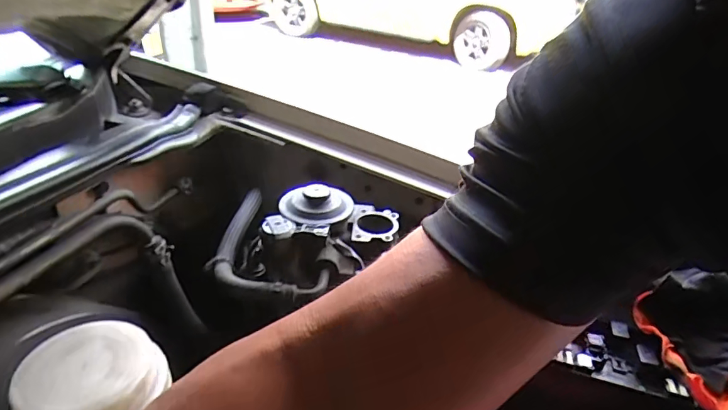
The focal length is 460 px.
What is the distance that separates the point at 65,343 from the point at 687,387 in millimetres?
458

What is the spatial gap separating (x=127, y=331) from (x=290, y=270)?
0.126 meters

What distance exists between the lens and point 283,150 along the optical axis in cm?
48.3

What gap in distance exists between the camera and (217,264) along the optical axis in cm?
37.2

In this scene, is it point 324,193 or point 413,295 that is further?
point 324,193

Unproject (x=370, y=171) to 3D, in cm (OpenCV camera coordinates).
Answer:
(0.7, -3.5, 47.1)

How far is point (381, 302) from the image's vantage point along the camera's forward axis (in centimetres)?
20.0

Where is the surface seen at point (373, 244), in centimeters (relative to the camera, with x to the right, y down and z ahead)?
(0.8, 3.3, 38.3)

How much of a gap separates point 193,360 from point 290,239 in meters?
0.209

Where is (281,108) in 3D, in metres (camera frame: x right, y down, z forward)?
(-0.091, -0.107, 0.506)

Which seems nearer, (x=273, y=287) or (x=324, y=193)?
(x=273, y=287)

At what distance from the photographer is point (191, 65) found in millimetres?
1562

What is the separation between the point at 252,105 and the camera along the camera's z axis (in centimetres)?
51.4

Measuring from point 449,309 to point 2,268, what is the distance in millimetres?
276

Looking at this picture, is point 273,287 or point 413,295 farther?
point 273,287

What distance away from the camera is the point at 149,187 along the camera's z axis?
1.506ft

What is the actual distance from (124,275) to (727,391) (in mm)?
539

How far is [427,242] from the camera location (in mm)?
208

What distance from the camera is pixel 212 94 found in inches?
19.93

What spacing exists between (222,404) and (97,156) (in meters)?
0.253

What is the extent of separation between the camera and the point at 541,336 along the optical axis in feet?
0.617

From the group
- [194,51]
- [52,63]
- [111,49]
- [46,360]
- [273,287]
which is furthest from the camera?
[194,51]

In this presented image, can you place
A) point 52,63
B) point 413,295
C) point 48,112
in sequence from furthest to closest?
point 52,63 → point 48,112 → point 413,295
